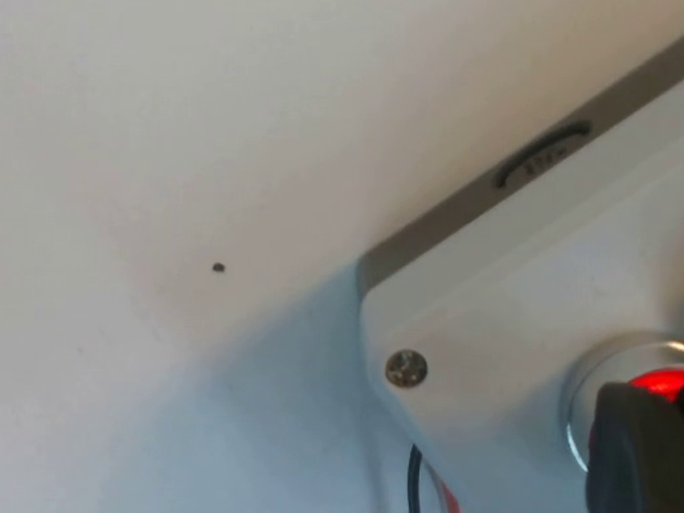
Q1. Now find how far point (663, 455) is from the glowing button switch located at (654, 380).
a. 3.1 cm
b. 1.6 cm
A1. a.

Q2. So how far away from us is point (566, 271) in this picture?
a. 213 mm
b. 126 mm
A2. b.

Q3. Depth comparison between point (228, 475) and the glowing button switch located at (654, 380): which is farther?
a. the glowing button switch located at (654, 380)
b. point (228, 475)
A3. b.

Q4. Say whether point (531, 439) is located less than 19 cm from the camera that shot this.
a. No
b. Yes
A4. b.

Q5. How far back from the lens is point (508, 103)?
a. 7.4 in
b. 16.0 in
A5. a.

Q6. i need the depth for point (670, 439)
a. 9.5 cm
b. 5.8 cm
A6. a.

